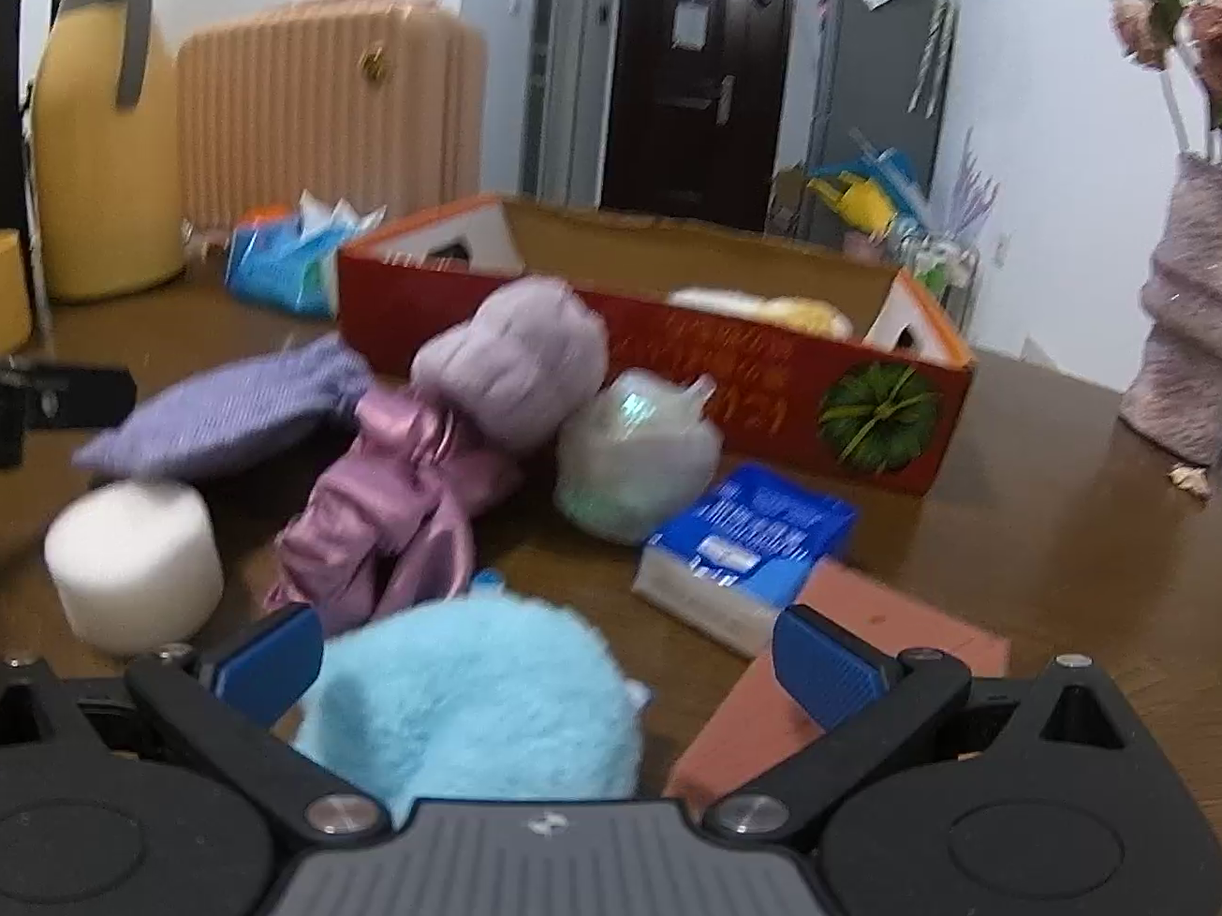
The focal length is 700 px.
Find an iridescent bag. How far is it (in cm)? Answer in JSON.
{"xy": [633, 453], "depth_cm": 24.1}
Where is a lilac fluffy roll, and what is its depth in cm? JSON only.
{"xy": [511, 350], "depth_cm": 23.2}
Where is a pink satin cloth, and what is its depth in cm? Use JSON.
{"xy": [390, 519], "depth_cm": 19.0}
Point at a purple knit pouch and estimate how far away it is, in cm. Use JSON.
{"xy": [240, 406], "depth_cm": 25.3}
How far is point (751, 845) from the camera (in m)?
0.053
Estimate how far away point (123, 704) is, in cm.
7.3
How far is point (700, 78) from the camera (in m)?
4.159
